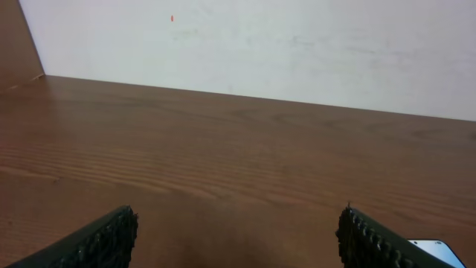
Q: how far are the fingertips from the phone at (435, 246)? Answer in a sentence.
The gap between the jaw tips and the phone at (435, 246) is about 0.312m.
